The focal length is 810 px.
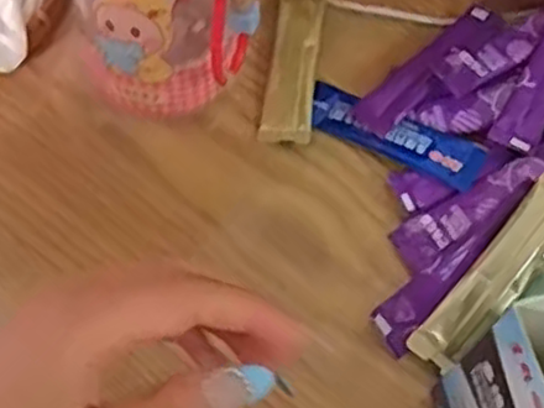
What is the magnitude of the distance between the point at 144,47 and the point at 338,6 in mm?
136

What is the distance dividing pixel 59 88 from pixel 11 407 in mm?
231

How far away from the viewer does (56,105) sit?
444 mm

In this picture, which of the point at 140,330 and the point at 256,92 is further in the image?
the point at 256,92

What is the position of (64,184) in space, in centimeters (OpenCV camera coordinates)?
(-11.3, -1.0, 44.7)

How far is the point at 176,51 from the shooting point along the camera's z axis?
36.7cm

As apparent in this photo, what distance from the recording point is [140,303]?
0.822 ft

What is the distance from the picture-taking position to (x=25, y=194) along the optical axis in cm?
44.2

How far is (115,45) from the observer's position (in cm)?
36.5

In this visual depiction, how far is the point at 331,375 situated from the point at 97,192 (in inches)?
6.62

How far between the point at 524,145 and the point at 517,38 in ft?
0.210

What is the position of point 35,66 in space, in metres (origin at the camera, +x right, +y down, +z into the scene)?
(-0.127, -0.074, 0.438)

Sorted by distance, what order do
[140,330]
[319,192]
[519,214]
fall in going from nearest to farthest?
[140,330] → [519,214] → [319,192]

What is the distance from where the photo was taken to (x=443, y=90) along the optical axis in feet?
1.373

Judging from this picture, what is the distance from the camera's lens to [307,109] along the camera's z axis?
0.418 metres

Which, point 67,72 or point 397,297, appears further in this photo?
point 67,72

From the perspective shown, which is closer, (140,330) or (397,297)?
(140,330)

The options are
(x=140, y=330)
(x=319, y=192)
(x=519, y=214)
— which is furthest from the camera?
(x=319, y=192)

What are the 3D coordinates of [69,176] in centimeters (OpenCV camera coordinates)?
(-11.1, -1.5, 44.8)

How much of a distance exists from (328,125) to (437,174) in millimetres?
61

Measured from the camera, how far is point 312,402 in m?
0.375

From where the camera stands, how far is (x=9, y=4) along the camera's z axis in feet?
1.381

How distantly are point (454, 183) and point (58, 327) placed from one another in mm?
220
